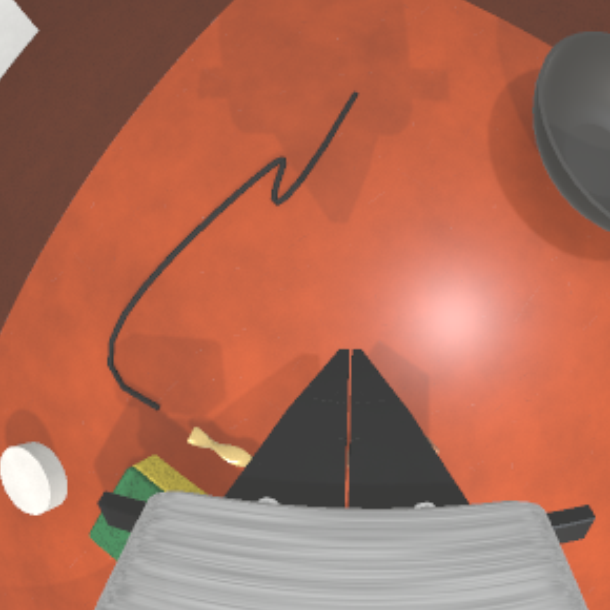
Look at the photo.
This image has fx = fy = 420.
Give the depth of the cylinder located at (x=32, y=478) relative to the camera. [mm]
241 mm.
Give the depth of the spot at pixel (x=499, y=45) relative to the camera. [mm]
256 mm.
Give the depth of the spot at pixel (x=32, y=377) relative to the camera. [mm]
269 mm.
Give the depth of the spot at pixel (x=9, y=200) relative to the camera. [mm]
1033 mm.
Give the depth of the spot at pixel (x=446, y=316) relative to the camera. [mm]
245 mm.
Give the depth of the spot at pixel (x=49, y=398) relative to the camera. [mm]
266 mm.
